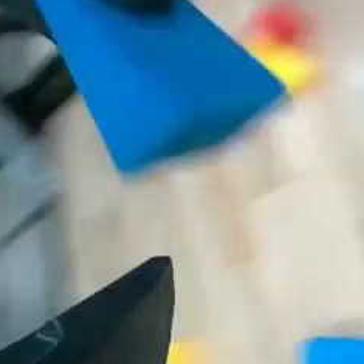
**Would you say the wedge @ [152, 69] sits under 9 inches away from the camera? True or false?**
true

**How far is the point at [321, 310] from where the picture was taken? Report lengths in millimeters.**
366 millimeters

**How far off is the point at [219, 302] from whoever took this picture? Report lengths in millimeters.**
432 millimeters

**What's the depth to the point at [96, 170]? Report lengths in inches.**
23.2 inches

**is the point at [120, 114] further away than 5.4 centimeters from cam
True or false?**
true

